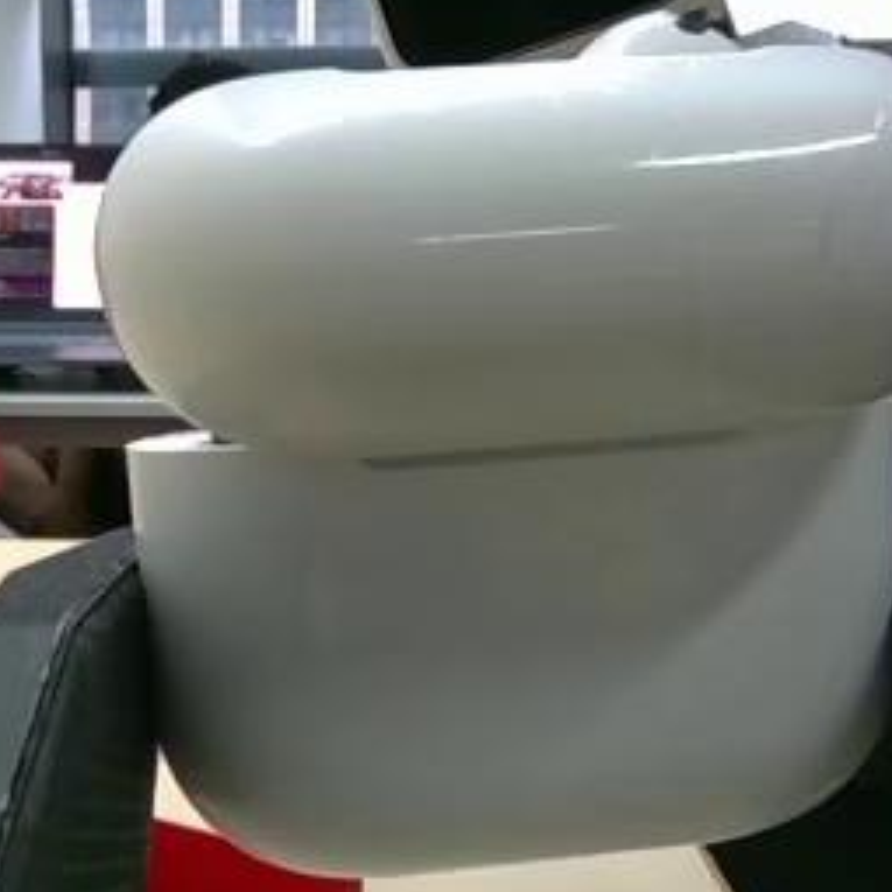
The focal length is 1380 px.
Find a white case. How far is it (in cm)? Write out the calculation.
Pixel: (512, 498)
Edge pixels: (537, 65), (582, 854)
Size in pixels = sqrt((582 - 537)^2 + (854 - 65)^2) = 790 px
Real size ≈ 5.0 cm
Distance from the camera = focal length * real size / size in pixels = 1380 * 5.0 / 790 = 8.7 cm
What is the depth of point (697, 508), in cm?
8.5
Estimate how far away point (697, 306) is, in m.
0.08
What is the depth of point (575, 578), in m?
0.09
